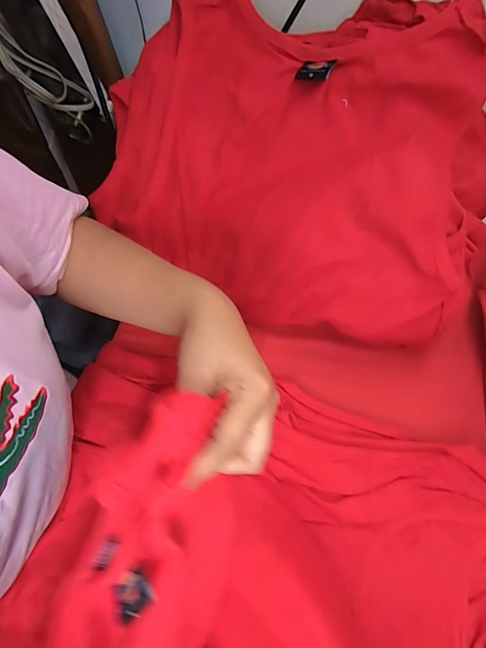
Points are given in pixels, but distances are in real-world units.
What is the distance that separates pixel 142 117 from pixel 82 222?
0.186 meters

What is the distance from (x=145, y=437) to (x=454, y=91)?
1.569 ft

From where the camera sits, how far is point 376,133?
0.412 meters

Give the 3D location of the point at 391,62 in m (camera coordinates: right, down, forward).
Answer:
(0.162, -0.285, 0.387)

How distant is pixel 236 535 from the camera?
1.203ft

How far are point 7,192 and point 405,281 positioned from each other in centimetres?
39.7

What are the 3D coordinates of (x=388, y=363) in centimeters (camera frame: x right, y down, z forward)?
(21.7, 5.8, 51.9)

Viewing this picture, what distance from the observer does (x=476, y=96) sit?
1.325 feet

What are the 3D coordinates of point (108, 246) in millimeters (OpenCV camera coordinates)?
(-141, -81, 375)

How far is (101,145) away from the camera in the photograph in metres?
0.580

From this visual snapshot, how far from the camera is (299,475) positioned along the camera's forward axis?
443 millimetres

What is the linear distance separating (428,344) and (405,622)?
33.4 centimetres

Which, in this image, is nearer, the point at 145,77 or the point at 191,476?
the point at 191,476

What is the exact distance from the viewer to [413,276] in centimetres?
40.7

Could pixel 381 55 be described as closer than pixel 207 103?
Yes

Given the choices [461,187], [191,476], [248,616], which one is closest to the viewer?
[191,476]

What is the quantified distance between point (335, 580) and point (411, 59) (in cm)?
58.7

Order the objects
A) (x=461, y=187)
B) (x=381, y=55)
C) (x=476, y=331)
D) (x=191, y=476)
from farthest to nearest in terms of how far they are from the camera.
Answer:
1. (x=476, y=331)
2. (x=461, y=187)
3. (x=381, y=55)
4. (x=191, y=476)

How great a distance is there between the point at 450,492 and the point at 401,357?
0.613ft

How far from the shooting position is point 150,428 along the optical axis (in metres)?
0.207

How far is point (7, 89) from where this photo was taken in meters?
0.526

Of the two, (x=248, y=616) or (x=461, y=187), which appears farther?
(x=461, y=187)

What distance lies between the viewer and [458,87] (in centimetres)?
39.5
